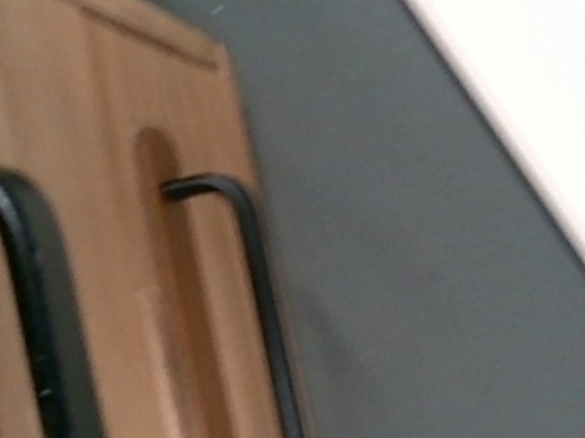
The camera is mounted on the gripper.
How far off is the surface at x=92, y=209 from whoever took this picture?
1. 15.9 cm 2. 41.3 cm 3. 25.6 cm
3
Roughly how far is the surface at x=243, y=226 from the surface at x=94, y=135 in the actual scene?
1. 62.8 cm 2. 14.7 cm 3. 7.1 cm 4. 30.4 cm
3
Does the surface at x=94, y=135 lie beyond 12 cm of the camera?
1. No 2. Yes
2
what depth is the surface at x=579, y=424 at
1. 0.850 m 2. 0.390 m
2
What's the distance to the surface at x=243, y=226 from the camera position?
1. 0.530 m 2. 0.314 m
2
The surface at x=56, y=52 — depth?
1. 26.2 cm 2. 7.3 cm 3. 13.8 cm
1
